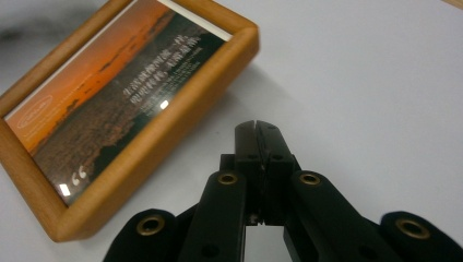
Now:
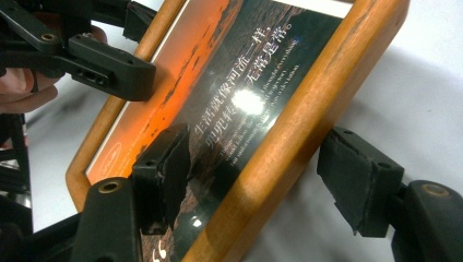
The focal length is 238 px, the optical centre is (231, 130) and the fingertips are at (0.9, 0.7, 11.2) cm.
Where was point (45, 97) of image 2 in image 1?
out of view
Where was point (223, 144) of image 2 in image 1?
[143, 102]
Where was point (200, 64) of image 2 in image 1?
[135, 49]
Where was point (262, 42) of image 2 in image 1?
[180, 44]
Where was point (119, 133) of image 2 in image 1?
[51, 88]
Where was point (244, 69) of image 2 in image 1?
[166, 58]
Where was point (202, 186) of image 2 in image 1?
[123, 128]
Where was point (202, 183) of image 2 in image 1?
[123, 126]
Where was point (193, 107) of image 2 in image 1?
[125, 77]
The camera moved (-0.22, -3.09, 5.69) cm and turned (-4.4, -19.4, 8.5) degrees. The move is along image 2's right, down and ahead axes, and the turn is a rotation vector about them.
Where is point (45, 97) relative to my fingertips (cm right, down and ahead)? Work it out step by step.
Same point in image 1: out of view, so can't triangulate
Depth ≈ 18.4 cm
Right of the camera = (x − centre x) × depth ÷ focal length = (45 − 231) × 18.4 ÷ 238 = -14.4 cm
Down from the camera = (y − centre y) × depth ÷ focal length = (97 − 130) × 18.4 ÷ 238 = -2.6 cm
Offset = (right, down, depth) − fingertips = (-14.4, -2.6, 18.4) − (0.9, 0.7, 11.2) = (-15.3, -3.3, 7.2) cm
Between the fingers? no
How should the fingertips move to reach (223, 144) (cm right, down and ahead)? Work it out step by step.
Same point in image 1: (143, 102)
Lens distortion: small
Corrected for the turn = (143, 102) rotated by (4.4, 19.4, -8.5) degrees = (222, 92)
Shift in y = 92 − 144 = -52 px
Pixels from centre = 92 − 130 = -38 px
Depth = (focal length × move down − pixels from centre × move ahead) ÷ shift = (238 × (-3.09) − (-38) × 5.69) ÷ (-52) = (-735.42 − (-216.22)) ÷ (-52) = -519.2 ÷ (-52) = 10.0 cm
Right of the camera = (x − centre x) × depth ÷ focal length = (223 − 231) × 10.0 ÷ 238 = -0.3 cm
Down from the camera = (y − centre y) × depth ÷ focal length = (144 − 130) × 10.0 ÷ 238 = 0.6 cm
Offset = (right, down, depth) − fingertips = (-0.3, 0.6, 10.0) − (0.9, 0.7, 11.2) = (-1.2, -0.1, -1.2) cm
Between the fingers? yes
